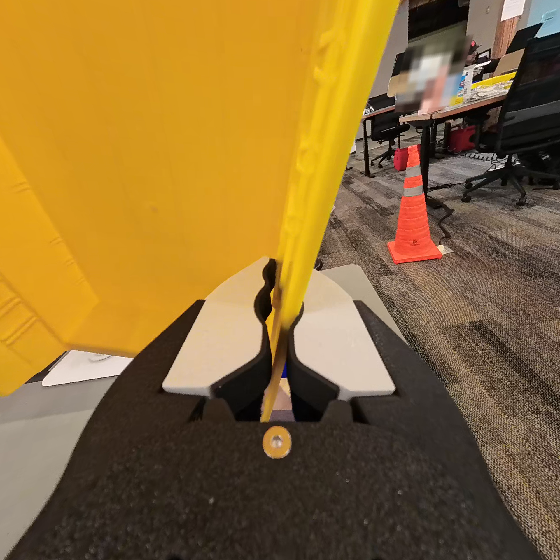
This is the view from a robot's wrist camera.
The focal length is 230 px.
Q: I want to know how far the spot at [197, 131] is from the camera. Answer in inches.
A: 5.3 inches
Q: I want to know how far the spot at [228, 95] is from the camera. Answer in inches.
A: 4.8 inches
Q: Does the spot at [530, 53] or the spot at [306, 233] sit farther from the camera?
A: The spot at [530, 53]
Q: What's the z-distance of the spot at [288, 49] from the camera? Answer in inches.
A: 4.3 inches
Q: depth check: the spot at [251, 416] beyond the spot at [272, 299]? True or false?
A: True
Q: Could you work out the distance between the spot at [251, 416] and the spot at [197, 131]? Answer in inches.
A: 9.8 inches
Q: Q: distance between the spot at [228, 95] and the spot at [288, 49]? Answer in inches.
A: 1.4 inches
